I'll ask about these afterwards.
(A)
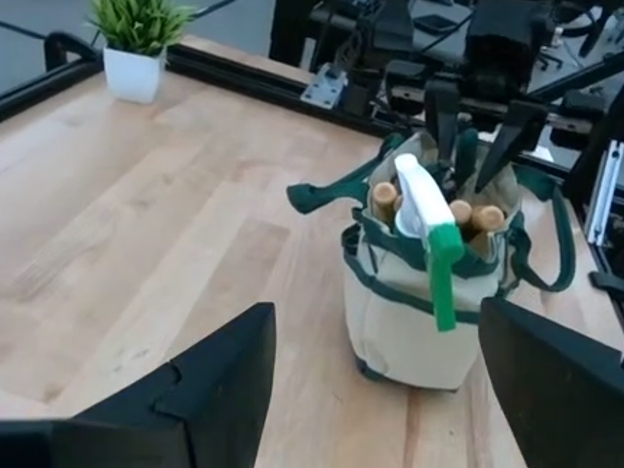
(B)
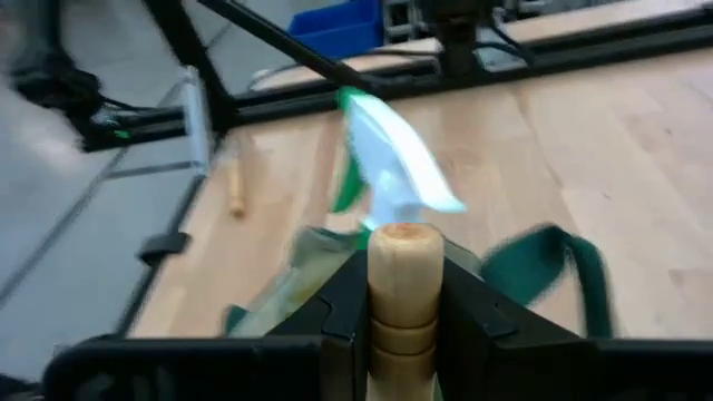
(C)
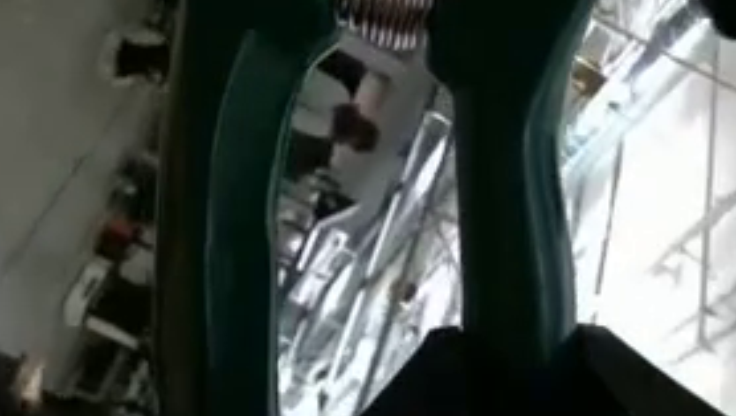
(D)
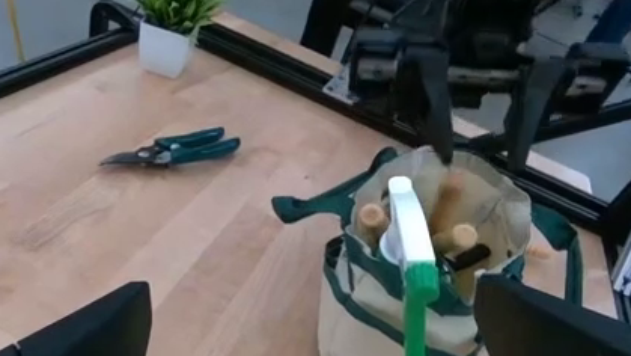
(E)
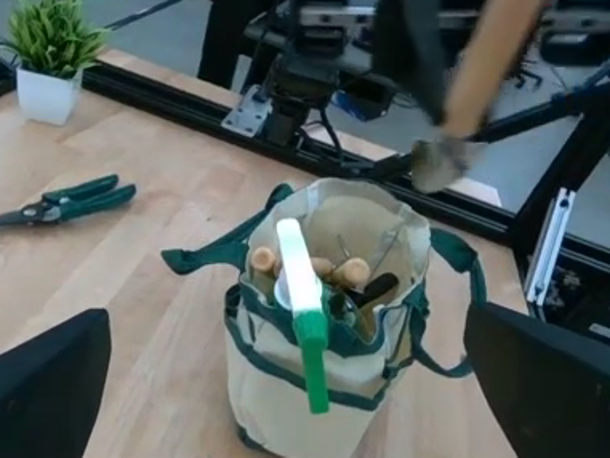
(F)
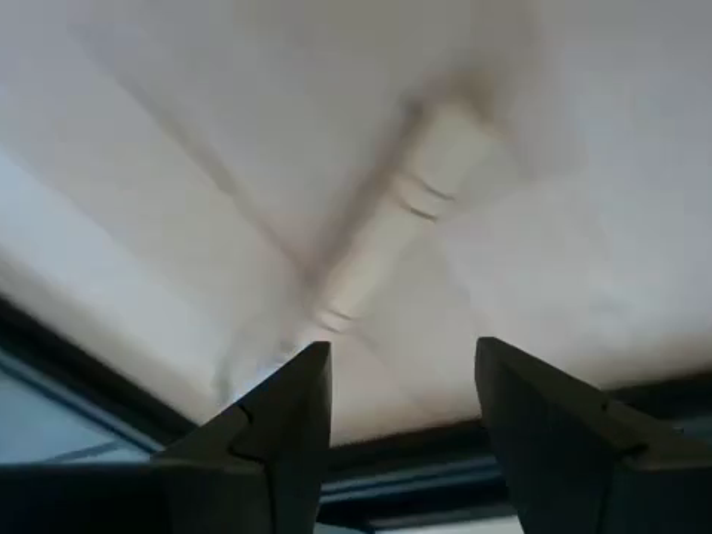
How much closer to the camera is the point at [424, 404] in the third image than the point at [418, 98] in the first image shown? 345 mm
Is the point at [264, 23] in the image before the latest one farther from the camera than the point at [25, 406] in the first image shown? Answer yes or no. yes
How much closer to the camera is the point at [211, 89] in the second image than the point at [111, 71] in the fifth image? 246 mm
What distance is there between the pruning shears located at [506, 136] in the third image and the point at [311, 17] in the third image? around 30 mm
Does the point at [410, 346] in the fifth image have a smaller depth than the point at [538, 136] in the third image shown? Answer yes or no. no
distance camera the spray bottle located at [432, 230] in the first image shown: around 228 mm
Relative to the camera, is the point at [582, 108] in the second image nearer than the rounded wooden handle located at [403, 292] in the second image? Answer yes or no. no
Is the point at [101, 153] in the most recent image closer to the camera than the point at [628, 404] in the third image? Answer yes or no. no
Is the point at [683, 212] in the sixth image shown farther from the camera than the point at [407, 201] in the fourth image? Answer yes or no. no
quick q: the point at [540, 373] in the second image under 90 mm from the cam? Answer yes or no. yes
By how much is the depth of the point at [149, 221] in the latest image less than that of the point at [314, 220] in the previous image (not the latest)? 277 mm
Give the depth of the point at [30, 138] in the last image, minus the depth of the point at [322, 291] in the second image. 68 mm
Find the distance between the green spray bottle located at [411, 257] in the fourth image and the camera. around 241 mm
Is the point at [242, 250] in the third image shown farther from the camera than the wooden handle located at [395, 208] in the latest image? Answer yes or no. no
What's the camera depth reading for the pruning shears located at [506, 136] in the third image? around 101 mm
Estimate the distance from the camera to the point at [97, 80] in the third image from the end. around 617 mm
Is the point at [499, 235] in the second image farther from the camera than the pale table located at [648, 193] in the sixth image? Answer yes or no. yes
